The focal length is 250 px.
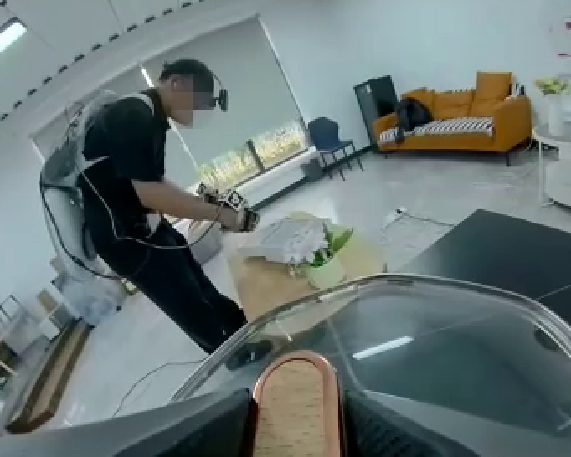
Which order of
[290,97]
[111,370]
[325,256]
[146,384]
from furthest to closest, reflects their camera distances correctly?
[290,97] → [111,370] → [146,384] → [325,256]

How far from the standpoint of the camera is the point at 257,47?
328.3cm

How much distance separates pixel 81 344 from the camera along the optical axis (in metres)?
2.301

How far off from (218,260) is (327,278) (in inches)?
86.58

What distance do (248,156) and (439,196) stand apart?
265.7 centimetres

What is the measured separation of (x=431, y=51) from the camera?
241.0 centimetres

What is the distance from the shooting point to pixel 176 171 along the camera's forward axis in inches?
134.80

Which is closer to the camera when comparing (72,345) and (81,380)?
(81,380)

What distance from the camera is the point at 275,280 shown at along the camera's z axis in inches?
35.79

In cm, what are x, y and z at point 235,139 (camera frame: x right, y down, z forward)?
(-71.0, -126.7, 355.9)

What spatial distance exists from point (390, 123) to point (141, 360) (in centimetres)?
365.2

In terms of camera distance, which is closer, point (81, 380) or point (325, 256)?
point (325, 256)

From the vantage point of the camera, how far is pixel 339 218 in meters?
2.230

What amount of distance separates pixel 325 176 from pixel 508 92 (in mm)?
2413

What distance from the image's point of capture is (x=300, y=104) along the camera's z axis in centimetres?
358.2

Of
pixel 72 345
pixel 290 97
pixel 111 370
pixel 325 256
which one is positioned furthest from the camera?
pixel 290 97

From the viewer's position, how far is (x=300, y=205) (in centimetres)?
301.2

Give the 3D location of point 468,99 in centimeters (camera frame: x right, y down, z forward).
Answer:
(184.7, -140.9, 219.0)

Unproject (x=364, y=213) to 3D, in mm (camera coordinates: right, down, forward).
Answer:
(670, -139, 2120)

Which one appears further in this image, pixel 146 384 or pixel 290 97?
pixel 290 97

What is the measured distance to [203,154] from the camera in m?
3.480

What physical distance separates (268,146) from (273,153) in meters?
0.122

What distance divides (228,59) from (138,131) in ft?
10.677
